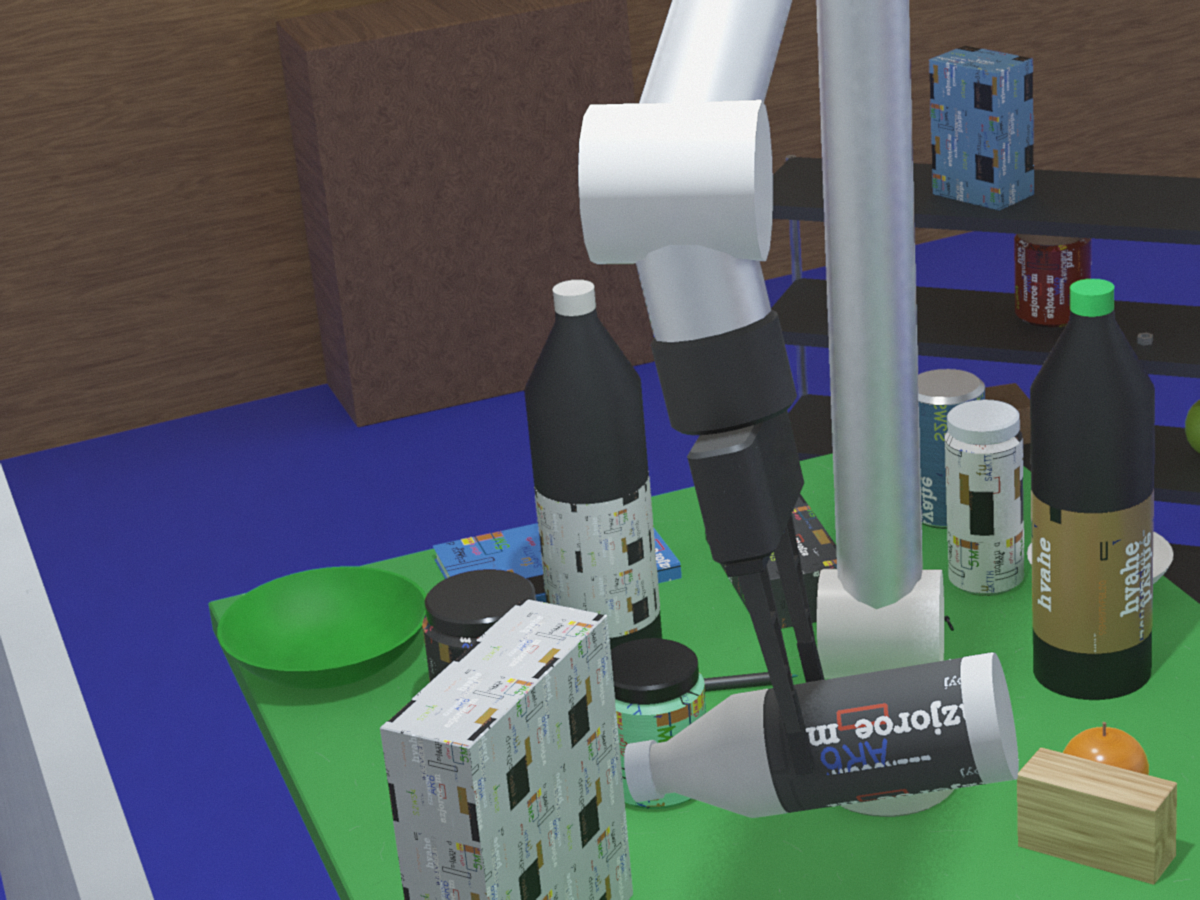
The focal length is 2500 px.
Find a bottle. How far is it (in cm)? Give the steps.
Location: (846, 739)
Opposite edges: (626, 774), (1012, 715)
Span in pixels = √((1012 − 626)² + (774 − 715)²) = 390 px
Physical span ≈ 19.6 cm
Depth = focal length × physical span / span in pixels = 2500 × 19.6 / 390 = 125.6 cm
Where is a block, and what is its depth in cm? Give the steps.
Location: (1097, 815)
Opposite edges: (1017, 795), (1175, 836)
Span in pixels = √((1175 − 1017)² + (836 − 795)²) = 163 px
Physical span ≈ 10.5 cm
Depth = focal length × physical span / span in pixels = 2500 × 10.5 / 163 = 161.0 cm
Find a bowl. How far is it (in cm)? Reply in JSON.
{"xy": [323, 626], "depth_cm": 203.7}
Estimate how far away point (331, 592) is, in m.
2.050
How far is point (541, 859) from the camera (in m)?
1.554
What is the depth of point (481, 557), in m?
2.108
